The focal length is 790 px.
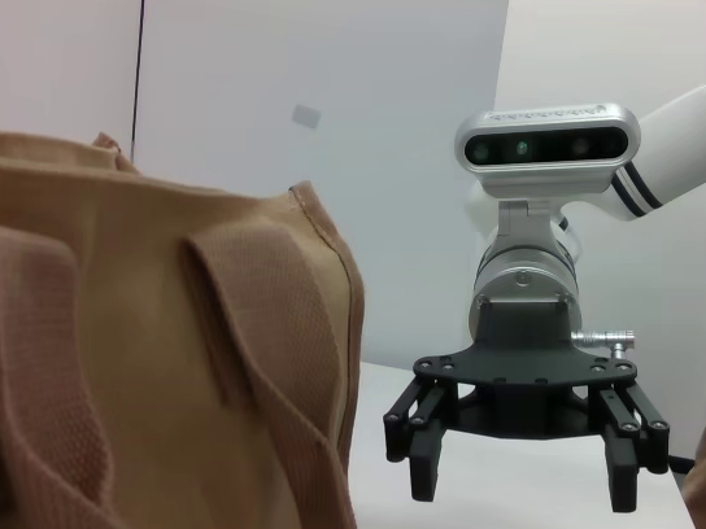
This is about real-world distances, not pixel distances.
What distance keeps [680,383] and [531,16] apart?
3.450 ft

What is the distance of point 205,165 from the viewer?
2.814 ft

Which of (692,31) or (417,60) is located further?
(692,31)

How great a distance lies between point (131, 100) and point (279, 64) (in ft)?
0.54

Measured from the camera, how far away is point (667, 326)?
6.966 ft

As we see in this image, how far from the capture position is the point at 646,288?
211.6 centimetres

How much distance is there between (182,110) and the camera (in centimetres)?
85.6

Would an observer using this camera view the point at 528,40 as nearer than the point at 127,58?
No

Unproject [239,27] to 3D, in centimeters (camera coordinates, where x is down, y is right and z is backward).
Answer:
(-24.6, -11.8, -83.0)

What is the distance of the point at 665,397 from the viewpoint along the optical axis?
2.15 m

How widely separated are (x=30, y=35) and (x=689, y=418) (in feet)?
6.52

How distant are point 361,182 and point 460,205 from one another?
106 mm

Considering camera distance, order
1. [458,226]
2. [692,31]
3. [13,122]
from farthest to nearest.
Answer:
[692,31] → [458,226] → [13,122]

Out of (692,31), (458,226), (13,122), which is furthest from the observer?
(692,31)

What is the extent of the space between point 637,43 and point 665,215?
17.72 inches

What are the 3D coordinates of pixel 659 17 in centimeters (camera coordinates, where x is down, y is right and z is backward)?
(-59.9, 74.2, -193.3)

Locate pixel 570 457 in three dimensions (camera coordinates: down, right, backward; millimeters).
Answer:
(158, 178, -646)

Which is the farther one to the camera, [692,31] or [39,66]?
[692,31]

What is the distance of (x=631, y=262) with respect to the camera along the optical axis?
2111 millimetres

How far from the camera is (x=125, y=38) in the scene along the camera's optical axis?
32.47 inches

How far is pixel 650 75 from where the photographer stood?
1958 millimetres

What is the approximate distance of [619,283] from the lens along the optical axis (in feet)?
6.97

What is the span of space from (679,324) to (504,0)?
5.185 ft
